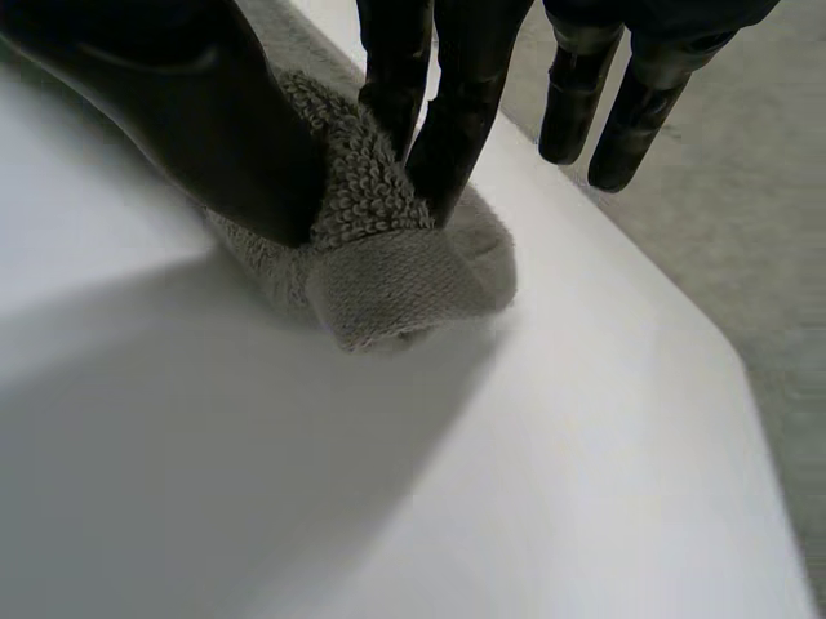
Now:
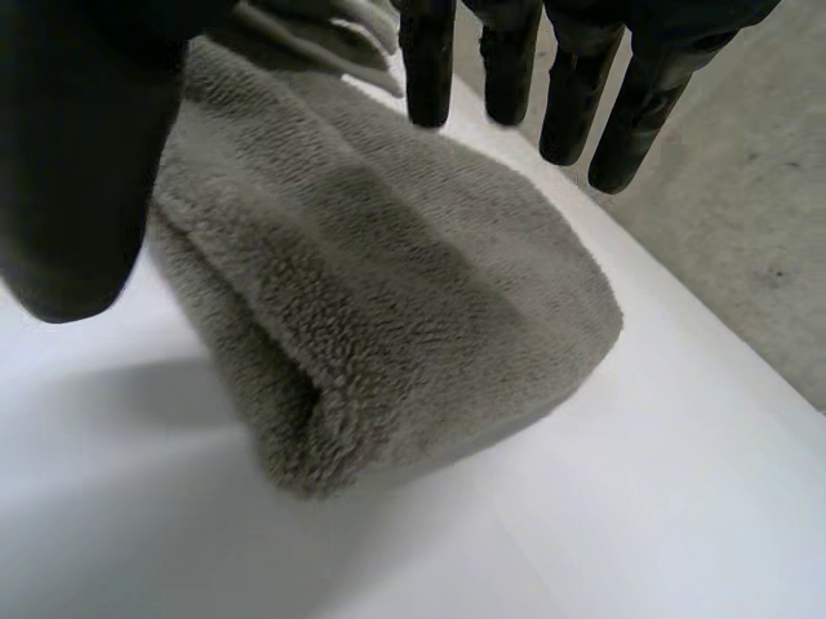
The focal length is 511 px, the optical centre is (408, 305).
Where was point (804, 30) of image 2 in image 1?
out of view
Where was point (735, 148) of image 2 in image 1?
out of view
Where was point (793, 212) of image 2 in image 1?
out of view
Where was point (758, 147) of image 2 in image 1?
out of view
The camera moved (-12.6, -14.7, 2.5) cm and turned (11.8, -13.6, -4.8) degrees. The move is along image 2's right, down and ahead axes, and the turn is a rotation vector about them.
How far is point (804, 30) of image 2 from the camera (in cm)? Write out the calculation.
In image 1: out of view, so can't triangulate
Depth ~ 52.9 cm
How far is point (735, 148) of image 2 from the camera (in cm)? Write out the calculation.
In image 1: out of view, so can't triangulate
Depth ~ 57.7 cm
